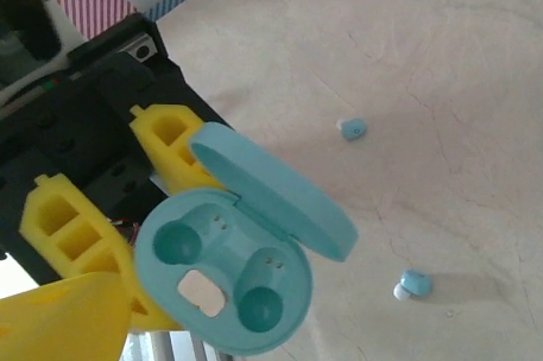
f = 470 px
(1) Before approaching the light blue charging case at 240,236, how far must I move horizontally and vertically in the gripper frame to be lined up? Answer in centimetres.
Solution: left by 3.4 centimetres, down by 2.7 centimetres
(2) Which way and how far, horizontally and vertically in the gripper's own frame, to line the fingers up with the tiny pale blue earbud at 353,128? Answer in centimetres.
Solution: right by 0.8 centimetres, down by 12.0 centimetres
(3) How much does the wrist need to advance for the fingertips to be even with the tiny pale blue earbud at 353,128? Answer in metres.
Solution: ~0.303 metres
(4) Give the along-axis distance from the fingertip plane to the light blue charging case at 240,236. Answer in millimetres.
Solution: ~50 millimetres
